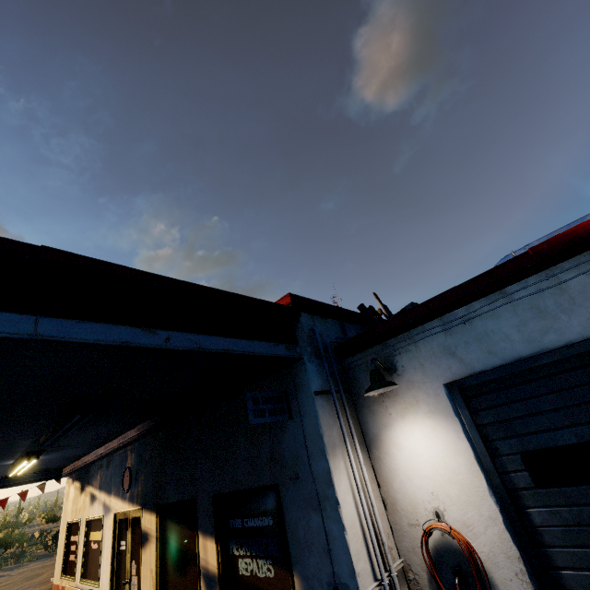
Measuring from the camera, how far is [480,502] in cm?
326

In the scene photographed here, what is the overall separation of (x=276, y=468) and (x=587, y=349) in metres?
3.97

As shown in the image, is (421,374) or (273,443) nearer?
(421,374)

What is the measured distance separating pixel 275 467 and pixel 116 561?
22.0 feet

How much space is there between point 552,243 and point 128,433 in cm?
946

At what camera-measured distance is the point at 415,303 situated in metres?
4.37

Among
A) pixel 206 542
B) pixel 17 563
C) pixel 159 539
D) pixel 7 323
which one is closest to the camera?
pixel 7 323

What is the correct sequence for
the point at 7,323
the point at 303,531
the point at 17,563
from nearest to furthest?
the point at 7,323 → the point at 303,531 → the point at 17,563

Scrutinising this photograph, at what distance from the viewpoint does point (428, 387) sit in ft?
12.7

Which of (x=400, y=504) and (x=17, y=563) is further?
(x=17, y=563)

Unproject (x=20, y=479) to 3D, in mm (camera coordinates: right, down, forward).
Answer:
(-10023, 6755, 10781)

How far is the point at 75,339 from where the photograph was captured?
7.86 ft

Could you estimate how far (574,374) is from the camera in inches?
121

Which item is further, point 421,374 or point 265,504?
point 265,504

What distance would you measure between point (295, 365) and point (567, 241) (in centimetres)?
352

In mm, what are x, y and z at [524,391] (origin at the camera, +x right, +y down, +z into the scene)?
(2577, 1084, 3318)

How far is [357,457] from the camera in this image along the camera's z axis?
13.3ft

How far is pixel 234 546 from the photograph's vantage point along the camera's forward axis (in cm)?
458

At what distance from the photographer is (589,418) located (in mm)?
2928

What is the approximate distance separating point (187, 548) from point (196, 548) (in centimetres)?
50

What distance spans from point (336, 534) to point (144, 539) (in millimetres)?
5538

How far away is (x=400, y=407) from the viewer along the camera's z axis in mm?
4066

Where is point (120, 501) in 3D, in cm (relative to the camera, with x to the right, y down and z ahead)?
(-459, 542, 775)
